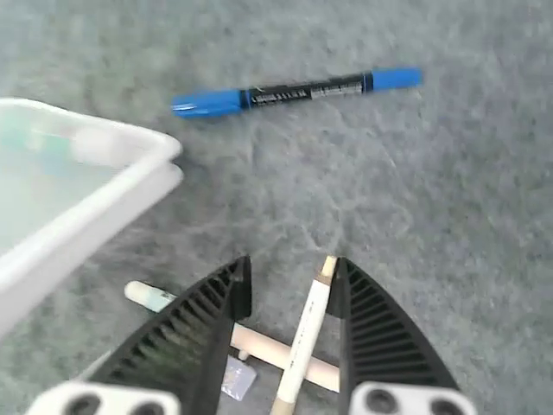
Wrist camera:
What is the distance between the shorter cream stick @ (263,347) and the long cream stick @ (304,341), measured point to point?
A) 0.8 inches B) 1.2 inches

B

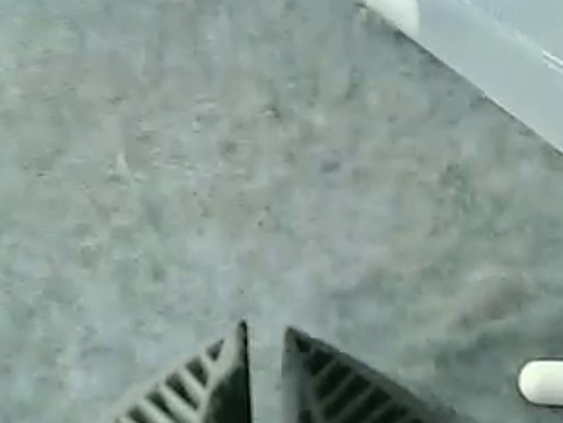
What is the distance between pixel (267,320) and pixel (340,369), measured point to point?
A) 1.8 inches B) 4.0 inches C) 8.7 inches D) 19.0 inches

B

